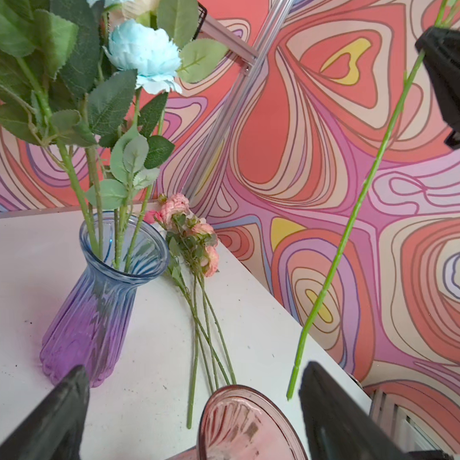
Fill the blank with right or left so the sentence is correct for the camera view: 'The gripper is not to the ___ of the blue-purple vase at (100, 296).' Left.
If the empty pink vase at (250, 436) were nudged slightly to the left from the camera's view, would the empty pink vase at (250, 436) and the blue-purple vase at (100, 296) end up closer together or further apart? Closer together.
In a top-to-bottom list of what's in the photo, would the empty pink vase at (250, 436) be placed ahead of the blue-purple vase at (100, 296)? No.
